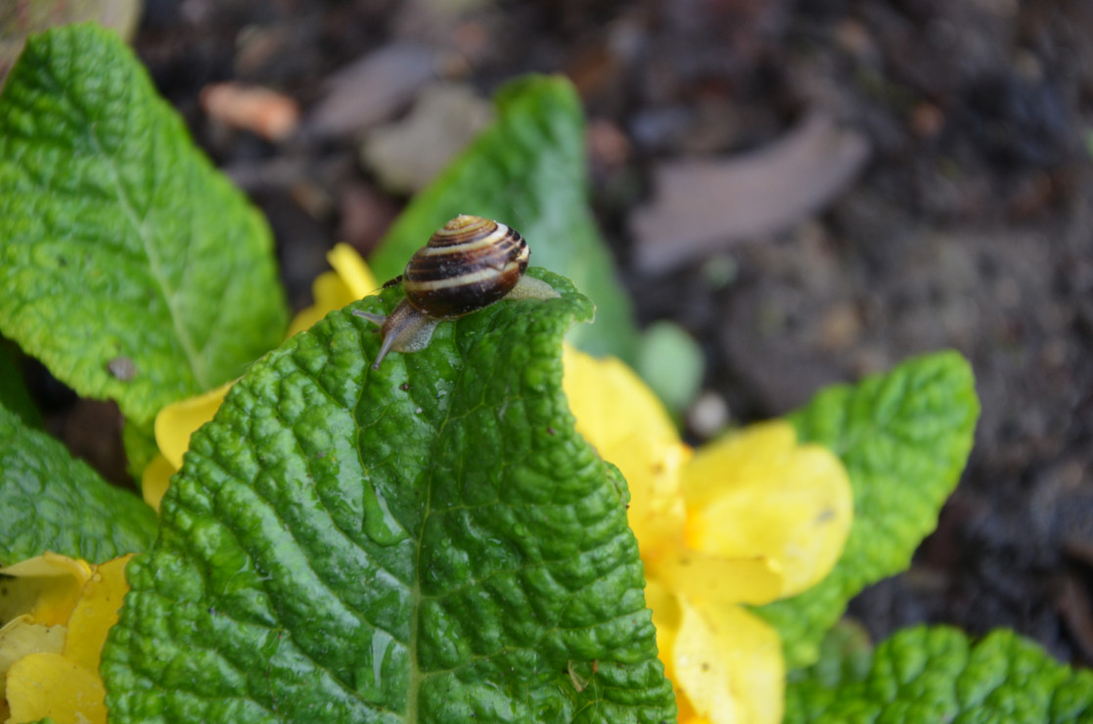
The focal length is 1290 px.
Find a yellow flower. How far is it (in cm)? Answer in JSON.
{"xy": [208, 401], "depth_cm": 17.2}
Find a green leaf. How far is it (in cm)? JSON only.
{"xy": [886, 479], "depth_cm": 21.3}
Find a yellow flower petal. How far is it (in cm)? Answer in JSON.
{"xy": [629, 442], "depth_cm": 18.4}
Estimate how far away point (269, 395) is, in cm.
15.2
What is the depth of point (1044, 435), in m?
0.303
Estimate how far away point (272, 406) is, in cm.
15.2
